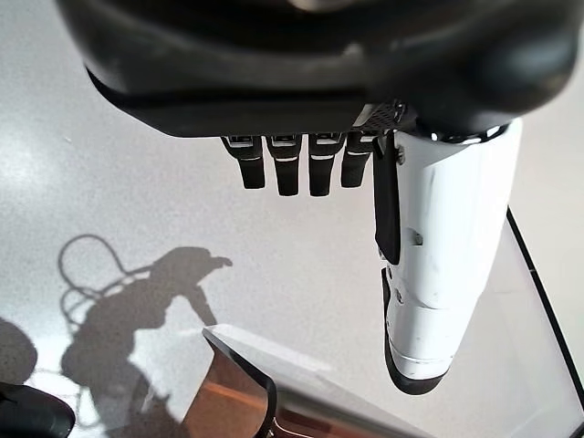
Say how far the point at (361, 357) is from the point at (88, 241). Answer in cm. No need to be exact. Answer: 63 cm
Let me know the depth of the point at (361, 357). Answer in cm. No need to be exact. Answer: 71 cm
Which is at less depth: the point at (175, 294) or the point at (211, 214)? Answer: The point at (175, 294)
